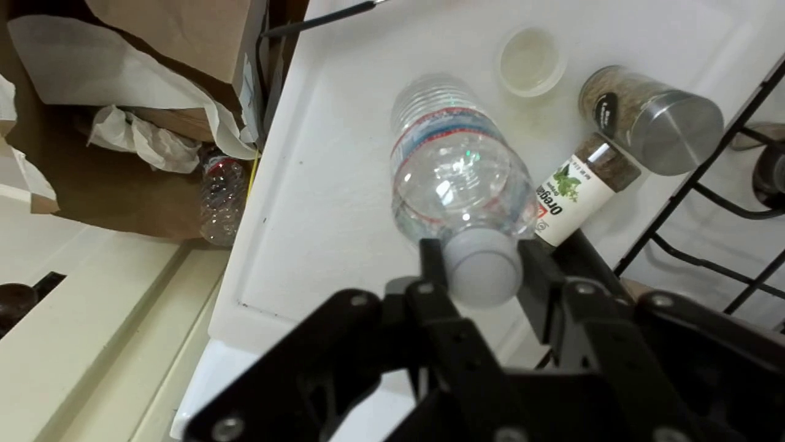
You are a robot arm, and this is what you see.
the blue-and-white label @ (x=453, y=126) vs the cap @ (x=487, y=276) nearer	cap
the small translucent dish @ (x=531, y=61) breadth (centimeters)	4.4
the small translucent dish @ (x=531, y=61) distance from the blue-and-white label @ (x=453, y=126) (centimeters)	14.0
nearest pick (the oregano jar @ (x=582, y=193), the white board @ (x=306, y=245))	oregano jar
